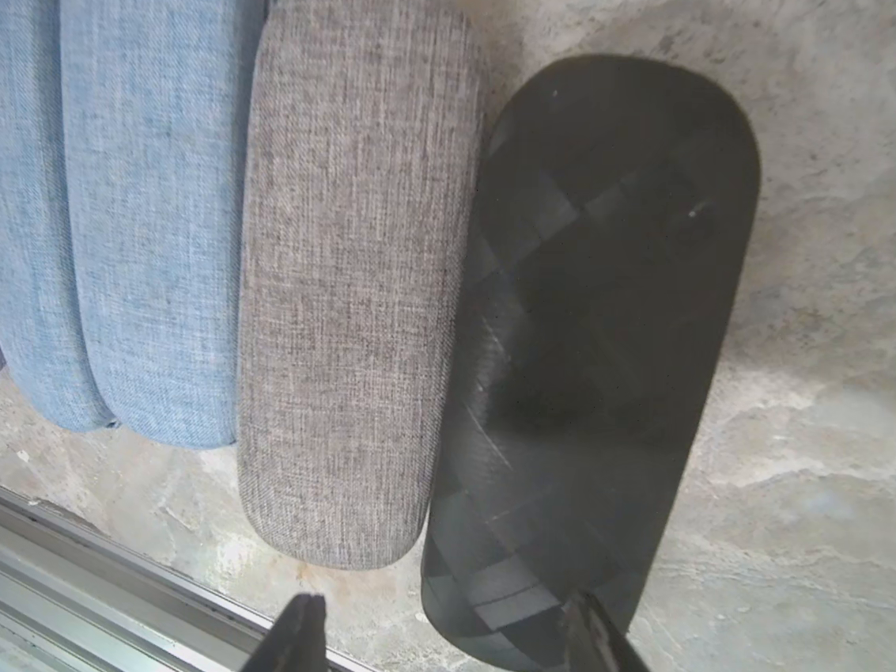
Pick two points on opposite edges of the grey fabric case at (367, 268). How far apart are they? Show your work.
Real span ≈ 5.8 cm
Edges: (243, 254), (459, 280)
Apparent span = √((459 − 243)² + (280 − 254)²) = 218 px
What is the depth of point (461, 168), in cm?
12.7
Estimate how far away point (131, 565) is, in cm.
26.3
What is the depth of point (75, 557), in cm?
27.5
